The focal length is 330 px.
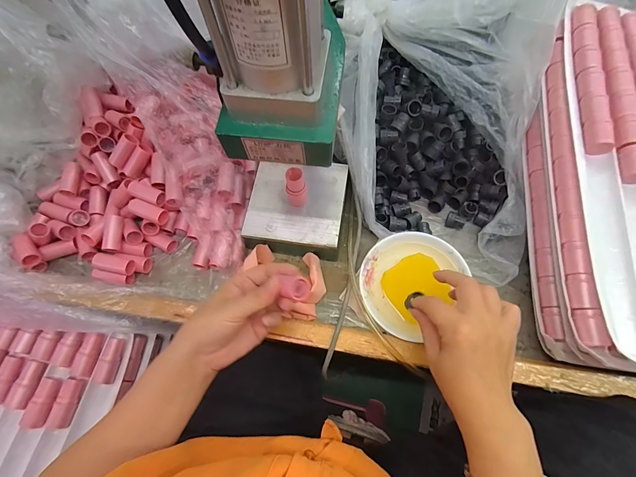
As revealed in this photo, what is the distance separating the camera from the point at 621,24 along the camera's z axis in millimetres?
412

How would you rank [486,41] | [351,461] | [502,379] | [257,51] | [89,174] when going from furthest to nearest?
[89,174], [486,41], [351,461], [502,379], [257,51]

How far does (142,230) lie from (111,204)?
0.077m

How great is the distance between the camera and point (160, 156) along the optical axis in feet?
1.412

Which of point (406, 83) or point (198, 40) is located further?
point (406, 83)

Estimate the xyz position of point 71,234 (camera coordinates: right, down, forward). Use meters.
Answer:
(-0.334, -0.005, 0.452)

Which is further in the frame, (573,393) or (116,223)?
(116,223)

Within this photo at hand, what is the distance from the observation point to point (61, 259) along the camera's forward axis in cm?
45.8

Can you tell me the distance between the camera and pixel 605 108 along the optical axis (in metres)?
0.359

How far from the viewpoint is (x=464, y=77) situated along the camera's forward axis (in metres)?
0.416

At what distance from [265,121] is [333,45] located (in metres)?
0.095

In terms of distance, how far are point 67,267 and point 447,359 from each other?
48.9cm

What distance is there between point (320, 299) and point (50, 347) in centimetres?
36.5

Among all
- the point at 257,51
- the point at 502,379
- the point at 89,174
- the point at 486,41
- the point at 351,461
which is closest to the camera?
the point at 257,51

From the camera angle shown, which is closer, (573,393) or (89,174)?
(573,393)

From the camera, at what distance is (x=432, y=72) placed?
0.430m

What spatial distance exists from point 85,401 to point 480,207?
577mm

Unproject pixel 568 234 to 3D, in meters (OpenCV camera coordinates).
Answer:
(0.264, -0.004, 0.352)

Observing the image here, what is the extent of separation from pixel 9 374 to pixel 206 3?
0.510 metres

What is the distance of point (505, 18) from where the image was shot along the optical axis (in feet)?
1.348

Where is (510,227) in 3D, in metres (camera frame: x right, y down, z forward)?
(0.242, -0.014, 0.420)

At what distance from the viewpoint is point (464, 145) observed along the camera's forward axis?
0.457 m

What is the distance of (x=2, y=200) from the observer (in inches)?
15.66
